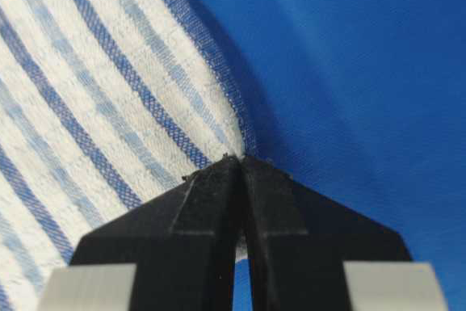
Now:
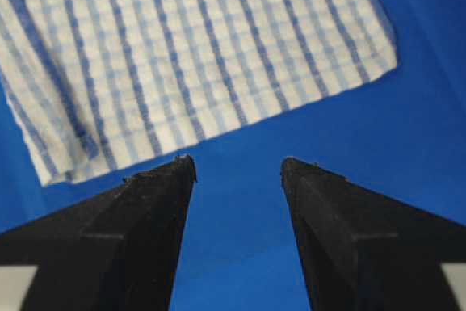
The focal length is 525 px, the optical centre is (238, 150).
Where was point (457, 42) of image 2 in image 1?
[403, 127]
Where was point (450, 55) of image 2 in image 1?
[391, 156]
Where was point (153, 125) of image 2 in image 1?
out of view
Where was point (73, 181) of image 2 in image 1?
out of view
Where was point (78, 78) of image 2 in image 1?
out of view
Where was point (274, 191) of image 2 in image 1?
out of view
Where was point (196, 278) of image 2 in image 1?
out of view
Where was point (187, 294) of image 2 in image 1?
out of view
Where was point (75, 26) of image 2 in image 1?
out of view
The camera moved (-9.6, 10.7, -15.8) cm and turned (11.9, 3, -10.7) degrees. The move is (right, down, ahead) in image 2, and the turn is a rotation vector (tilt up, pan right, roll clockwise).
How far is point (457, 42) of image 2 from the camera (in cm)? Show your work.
Match in image 1: (403, 127)
Lens distortion: small
Corrected for the turn = (403, 127) rotated by (-11.9, -3, 10.7) degrees = (367, 265)
Parallax in y = 265 − 42 = 223 px
Pixels from centre = 265 − 150 = 115 px
Depth = (focal length × move down − pixels from centre × move ahead) ÷ parallax = (525 × 10.7 − 115 × (-15.8)) ÷ 223 = (5617.5 − (-1817)) ÷ 223 = 7434.5 ÷ 223 = 33.3 cm
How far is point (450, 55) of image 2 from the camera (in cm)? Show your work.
Match in image 1: (391, 156)
Lens distortion: small
Corrected for the turn = (391, 156) rotated by (-11.9, -3, 10.7) degrees = (352, 292)
Parallax in y = 292 − 55 = 237 px
Pixels from centre = 292 − 150 = 142 px
Depth = (focal length × move down − pixels from centre × move ahead) ÷ parallax = (525 × 10.7 − 142 × (-15.8)) ÷ 237 = (5617.5 − (-2243.6)) ÷ 237 = 7861.1 ÷ 237 = 33.2 cm
